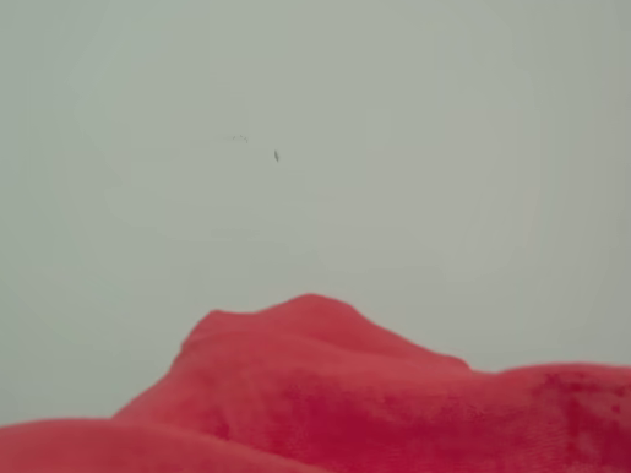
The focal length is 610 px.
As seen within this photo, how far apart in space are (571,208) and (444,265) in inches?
5.04

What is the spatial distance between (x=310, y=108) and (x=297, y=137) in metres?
0.028

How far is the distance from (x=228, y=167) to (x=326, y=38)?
13.9cm

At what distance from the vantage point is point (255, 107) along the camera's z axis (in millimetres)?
571

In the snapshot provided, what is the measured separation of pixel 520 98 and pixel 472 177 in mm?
77

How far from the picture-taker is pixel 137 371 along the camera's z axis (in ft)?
1.984

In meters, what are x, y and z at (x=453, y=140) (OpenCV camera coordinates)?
(0.123, -0.084, 0.581)

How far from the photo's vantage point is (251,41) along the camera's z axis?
562 millimetres

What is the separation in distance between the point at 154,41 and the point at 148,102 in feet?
0.166

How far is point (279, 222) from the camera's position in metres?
0.587

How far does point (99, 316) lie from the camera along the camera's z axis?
594 mm

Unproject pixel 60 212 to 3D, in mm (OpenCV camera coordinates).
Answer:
(-246, -23, 577)

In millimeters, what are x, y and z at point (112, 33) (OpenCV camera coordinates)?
(-180, -174, 557)

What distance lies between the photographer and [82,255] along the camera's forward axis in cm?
58.4

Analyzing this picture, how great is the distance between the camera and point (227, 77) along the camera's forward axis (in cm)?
56.6

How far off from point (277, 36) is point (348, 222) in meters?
0.173

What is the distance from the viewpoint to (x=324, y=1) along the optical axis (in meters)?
0.560

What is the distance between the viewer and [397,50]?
1.864ft
